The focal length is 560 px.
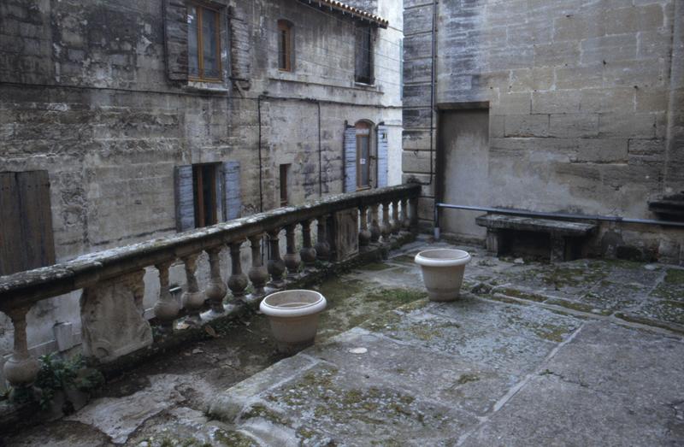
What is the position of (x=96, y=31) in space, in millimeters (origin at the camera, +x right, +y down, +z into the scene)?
(-4248, -3325, 9664)

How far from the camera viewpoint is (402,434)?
276 centimetres

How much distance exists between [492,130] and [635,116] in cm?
161

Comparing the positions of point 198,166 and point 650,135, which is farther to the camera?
point 198,166

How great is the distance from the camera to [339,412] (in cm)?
297

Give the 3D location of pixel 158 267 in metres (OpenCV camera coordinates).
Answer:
(-1.31, 0.32, 4.01)

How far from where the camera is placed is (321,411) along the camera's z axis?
9.75 feet

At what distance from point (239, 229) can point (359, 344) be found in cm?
146

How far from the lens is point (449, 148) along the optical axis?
25.0 feet

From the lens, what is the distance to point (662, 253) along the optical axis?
5.93m

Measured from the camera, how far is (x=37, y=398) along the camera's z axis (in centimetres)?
310

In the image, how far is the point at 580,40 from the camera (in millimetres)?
6172

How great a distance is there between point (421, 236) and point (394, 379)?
4.60 meters

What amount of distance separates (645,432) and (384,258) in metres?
4.26

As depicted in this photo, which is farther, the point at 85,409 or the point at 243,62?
the point at 243,62

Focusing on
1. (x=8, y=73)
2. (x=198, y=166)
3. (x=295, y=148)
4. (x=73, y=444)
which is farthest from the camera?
(x=295, y=148)

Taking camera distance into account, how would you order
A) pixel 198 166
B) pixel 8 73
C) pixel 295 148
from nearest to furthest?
1. pixel 8 73
2. pixel 198 166
3. pixel 295 148

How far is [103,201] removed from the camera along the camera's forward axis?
392 inches

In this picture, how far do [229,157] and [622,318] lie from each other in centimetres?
981

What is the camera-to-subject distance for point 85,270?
134 inches

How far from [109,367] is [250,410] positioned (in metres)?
1.17

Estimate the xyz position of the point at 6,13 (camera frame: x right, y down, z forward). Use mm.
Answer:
(-5064, -3174, 8438)

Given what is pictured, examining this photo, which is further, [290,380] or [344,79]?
[344,79]
